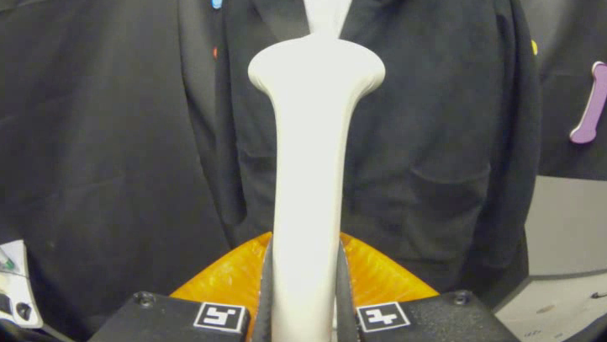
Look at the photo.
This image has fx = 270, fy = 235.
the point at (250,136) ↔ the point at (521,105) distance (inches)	13.6
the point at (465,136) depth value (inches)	9.0
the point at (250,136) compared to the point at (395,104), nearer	point at (395,104)
